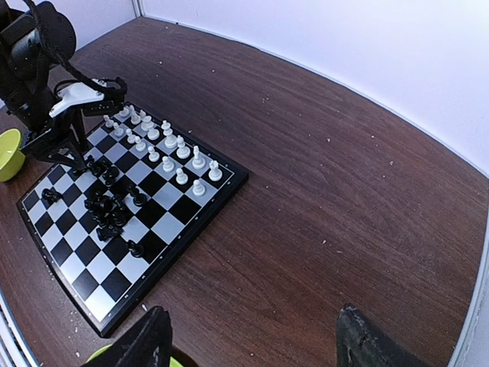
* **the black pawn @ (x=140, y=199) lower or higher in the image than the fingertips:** Higher
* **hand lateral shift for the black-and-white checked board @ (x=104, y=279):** Left 6.9 inches
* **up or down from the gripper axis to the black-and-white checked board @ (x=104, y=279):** Down
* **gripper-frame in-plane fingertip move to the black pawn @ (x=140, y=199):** Left 5.6 inches / down 2.4 inches
